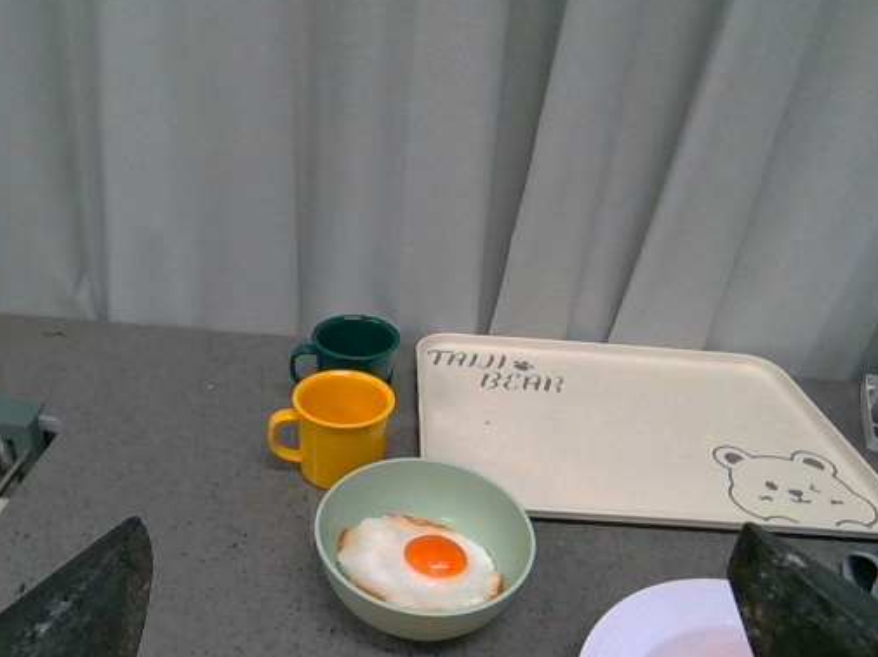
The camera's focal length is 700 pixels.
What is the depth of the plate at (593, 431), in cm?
61.5
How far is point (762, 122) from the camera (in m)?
0.587
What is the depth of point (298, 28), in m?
0.583
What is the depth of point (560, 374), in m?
0.695
